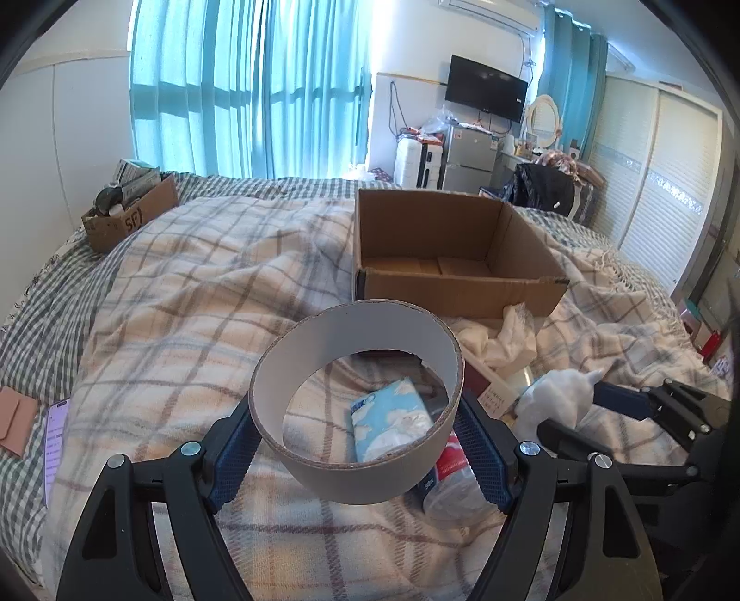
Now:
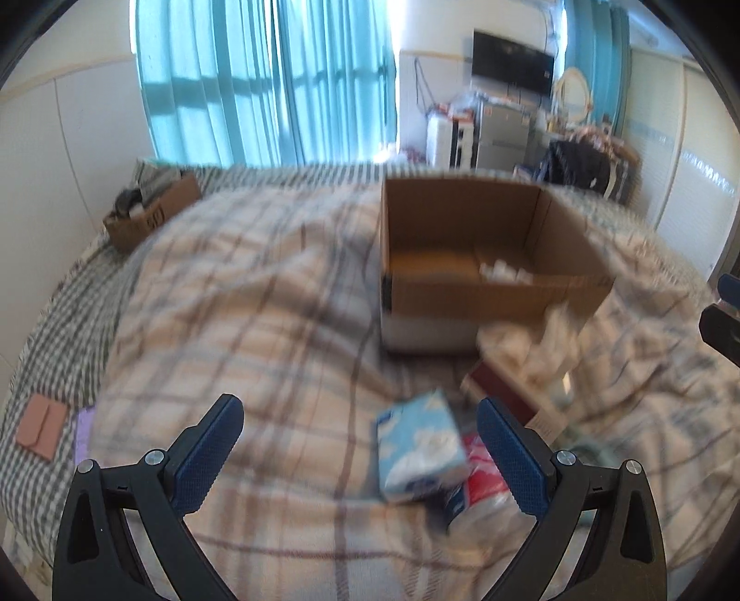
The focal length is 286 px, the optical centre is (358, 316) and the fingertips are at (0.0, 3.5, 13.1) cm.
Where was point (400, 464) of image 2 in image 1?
[376, 442]
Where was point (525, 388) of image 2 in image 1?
[483, 369]
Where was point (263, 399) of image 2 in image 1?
[244, 383]
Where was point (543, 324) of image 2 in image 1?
[501, 321]
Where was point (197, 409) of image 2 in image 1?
[181, 392]
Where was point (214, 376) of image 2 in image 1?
[196, 363]
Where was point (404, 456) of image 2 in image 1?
[379, 435]
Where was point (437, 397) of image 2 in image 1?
[406, 384]
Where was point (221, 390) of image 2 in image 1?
[204, 376]
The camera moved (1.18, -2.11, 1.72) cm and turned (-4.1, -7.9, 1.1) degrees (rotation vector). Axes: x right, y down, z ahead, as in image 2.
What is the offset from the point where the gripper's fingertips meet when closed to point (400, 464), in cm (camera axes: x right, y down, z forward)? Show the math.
In image 1: (376, 442)
Lens distortion: too large to triangulate
Depth by eye ≈ 15.3 cm
Right of the camera ≈ 2.5 cm
Down from the camera ≈ 8.9 cm
From the fingertips = (right, down, depth) - fingertips = (2.5, 8.9, 15.3) - (0.0, 3.5, 13.1) = (2.5, 5.4, 2.2) cm
Between the fingers? no
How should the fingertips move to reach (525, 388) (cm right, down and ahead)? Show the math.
In image 1: (483, 369)
Lens distortion: too large to triangulate
Depth by eye ≈ 14.8 cm
Right of the camera ≈ 10.1 cm
Down from the camera ≈ 4.4 cm
From the fingertips = (right, down, depth) - fingertips = (10.1, 4.4, 14.8) - (0.0, 3.5, 13.1) = (10.1, 0.9, 1.7) cm
Between the fingers? no
